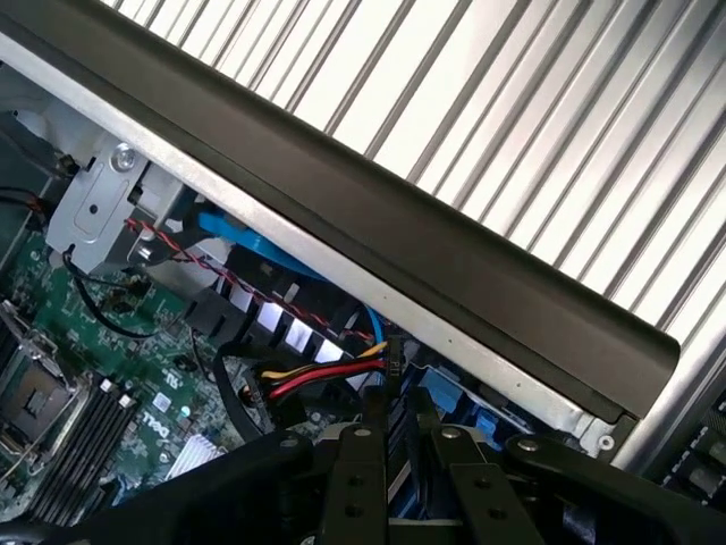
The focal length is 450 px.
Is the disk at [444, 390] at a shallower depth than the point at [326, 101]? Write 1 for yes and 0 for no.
1
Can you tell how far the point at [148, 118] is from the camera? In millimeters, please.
194 mm
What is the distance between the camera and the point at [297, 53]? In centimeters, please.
37 cm
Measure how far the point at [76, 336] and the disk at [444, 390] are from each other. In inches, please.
13 in
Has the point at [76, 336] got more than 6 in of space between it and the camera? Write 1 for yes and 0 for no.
1
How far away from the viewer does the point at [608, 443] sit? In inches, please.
6 in
